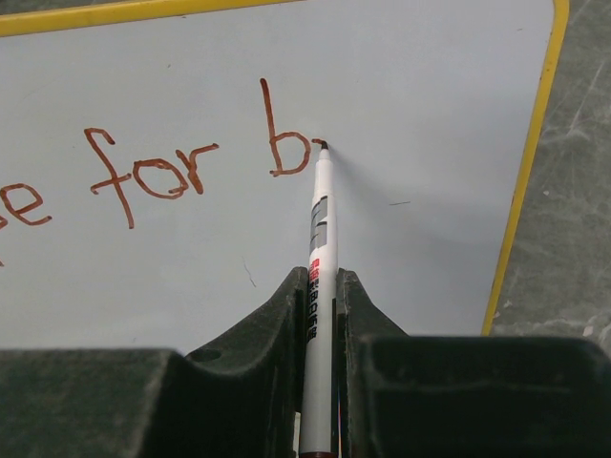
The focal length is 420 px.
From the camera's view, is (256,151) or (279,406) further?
(256,151)

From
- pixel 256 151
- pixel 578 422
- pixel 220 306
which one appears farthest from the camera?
pixel 220 306

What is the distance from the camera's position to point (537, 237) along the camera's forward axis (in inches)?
14.64

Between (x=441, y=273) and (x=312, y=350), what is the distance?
0.164 metres

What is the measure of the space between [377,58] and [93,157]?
0.129 m

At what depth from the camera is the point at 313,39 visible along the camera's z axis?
0.162m

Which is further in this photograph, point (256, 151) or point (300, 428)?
point (256, 151)

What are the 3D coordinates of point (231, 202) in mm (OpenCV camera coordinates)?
(-36, -13, 207)

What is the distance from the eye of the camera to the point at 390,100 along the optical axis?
17.9 centimetres

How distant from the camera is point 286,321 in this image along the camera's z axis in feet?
0.320

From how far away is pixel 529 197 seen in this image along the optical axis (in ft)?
1.247

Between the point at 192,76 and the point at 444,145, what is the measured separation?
0.117 metres

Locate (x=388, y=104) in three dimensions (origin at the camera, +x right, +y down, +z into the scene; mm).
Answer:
(37, -55, 180)

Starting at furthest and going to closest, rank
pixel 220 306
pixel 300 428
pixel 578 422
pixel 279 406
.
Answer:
1. pixel 220 306
2. pixel 300 428
3. pixel 279 406
4. pixel 578 422

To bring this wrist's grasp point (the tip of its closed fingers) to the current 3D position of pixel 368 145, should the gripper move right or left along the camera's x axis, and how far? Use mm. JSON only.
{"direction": "right", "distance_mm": 22}

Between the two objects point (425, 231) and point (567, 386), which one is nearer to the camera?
point (567, 386)

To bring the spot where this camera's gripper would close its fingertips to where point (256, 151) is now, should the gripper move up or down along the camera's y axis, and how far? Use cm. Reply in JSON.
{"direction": "up", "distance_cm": 5.3}

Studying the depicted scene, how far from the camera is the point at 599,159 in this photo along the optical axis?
387mm

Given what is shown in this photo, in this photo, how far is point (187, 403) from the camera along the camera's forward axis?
4.4 cm

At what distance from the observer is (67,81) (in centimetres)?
16.6

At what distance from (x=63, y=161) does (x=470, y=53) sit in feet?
0.589

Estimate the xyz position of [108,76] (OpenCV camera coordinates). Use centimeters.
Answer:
(-7.6, -5.9, 16.6)

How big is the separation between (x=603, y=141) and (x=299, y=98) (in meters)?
0.374

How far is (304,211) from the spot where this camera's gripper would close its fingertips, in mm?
70

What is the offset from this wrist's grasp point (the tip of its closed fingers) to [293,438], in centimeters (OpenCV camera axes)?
(-1.1, 3.0, -5.3)

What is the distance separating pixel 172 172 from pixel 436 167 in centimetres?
12.6

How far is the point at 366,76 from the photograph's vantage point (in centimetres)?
17.2
